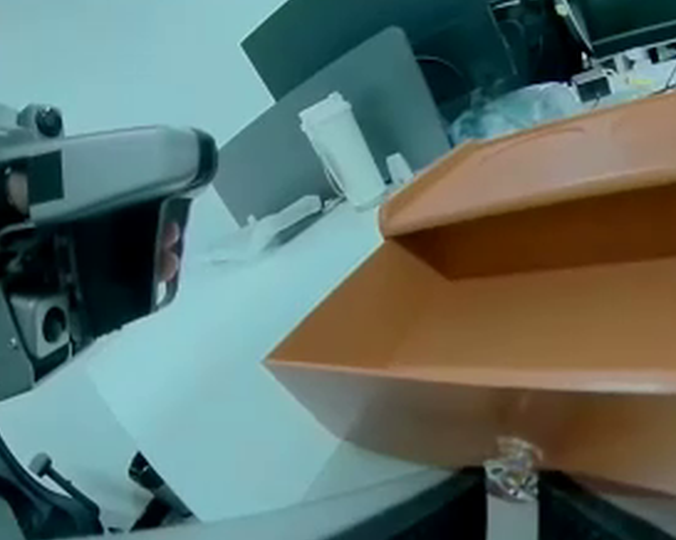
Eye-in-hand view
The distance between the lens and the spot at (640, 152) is 128 mm.
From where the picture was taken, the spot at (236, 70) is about 2284 mm away.
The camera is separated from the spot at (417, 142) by 666 mm.
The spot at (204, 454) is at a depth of 322 mm.
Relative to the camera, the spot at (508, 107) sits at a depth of 520 mm.
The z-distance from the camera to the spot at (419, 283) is 262 mm.
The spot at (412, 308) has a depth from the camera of 259 mm.
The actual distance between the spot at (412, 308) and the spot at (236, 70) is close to 2459 mm.
